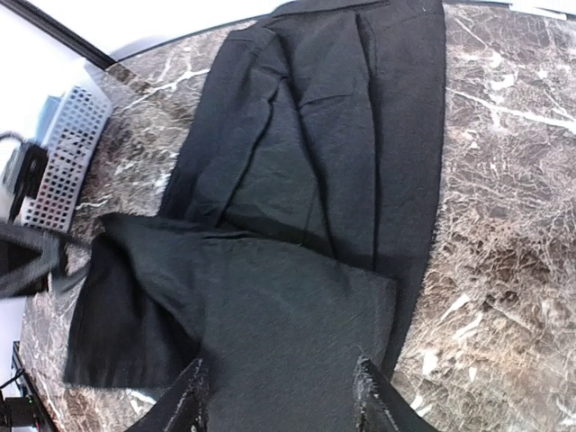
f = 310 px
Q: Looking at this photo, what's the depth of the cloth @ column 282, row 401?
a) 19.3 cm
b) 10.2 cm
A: a) 19.3 cm
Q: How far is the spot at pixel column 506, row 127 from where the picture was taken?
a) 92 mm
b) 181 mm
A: b) 181 mm
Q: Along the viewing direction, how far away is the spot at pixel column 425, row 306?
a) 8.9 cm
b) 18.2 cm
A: b) 18.2 cm
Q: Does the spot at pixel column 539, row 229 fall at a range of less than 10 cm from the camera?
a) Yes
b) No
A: b) No
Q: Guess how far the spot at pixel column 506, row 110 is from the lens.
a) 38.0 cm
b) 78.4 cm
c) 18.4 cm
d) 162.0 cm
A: c) 18.4 cm
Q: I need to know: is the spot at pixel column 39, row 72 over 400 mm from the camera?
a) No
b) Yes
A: b) Yes
